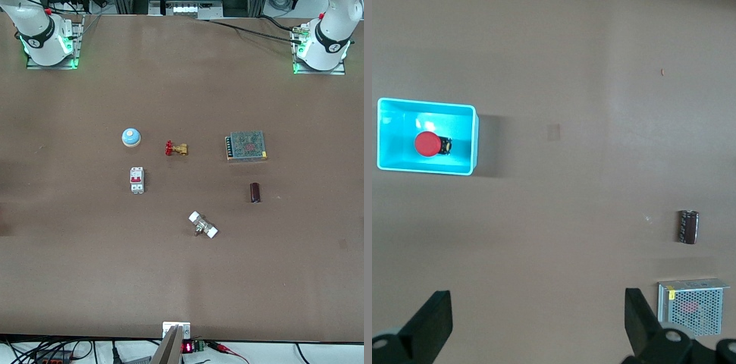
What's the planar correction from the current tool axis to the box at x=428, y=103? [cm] Adjust 18.8 cm left and 16.1 cm up.
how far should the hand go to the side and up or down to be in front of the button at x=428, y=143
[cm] It needs 18.6 cm left and 10.0 cm up.
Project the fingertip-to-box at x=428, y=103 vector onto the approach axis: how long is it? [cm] Approx. 29.4 cm.
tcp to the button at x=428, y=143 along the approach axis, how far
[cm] About 28.5 cm.
